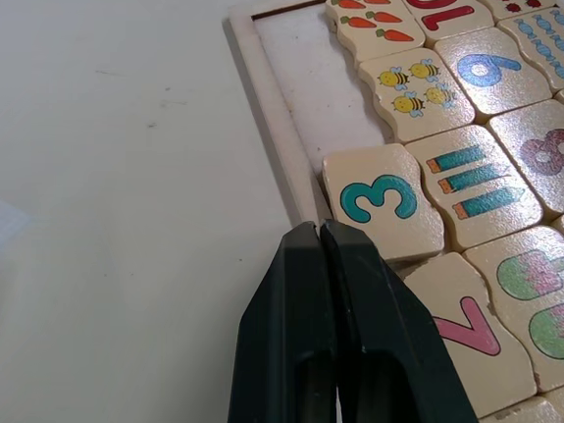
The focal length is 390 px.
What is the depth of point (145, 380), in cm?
9.7
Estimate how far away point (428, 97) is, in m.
0.13
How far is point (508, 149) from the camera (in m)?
0.12
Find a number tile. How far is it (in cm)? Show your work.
Pixel: (373, 183)
Edge pixels: (333, 216), (423, 194)
Size in the image = √((423 - 333)² + (216 - 194)²) = 93 px
Real size ≈ 2.7 cm
Depth = focal length · real size / size in the image = 390 · 2.7 / 93 = 11.3 cm
